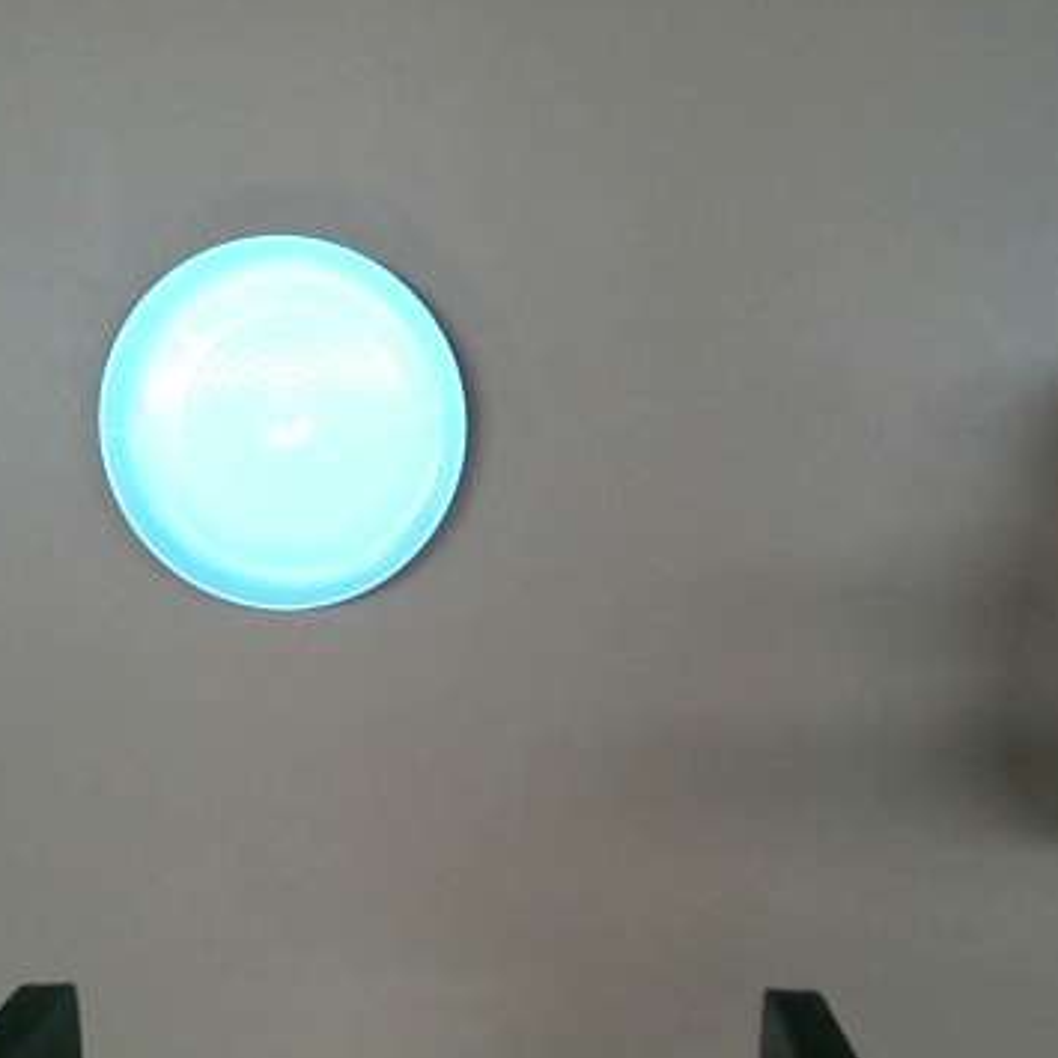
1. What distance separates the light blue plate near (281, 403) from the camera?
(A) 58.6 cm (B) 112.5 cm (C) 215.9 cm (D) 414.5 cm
A
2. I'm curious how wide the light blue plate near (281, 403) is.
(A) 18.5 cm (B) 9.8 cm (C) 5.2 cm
A
